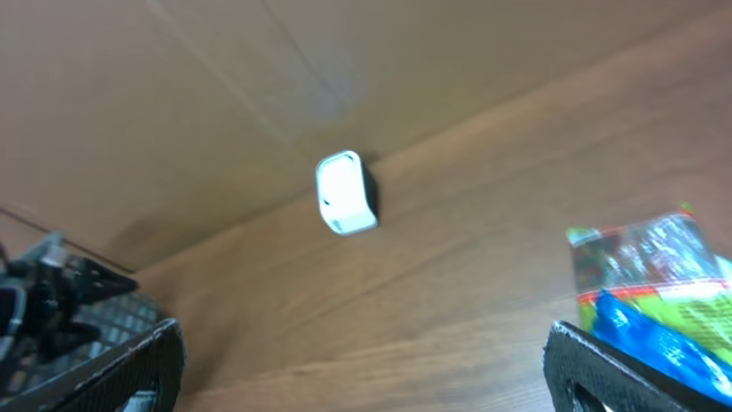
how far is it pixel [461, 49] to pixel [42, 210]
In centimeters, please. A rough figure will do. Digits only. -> 98
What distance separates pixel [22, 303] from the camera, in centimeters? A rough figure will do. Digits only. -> 44
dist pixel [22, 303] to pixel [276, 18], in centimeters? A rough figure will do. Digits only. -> 50
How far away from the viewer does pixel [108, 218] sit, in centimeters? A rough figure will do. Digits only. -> 89
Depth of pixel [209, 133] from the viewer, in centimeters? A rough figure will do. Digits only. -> 71
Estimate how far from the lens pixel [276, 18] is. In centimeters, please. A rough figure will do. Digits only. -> 56
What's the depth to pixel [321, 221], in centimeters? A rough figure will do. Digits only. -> 74
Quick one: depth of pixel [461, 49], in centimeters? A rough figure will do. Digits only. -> 60
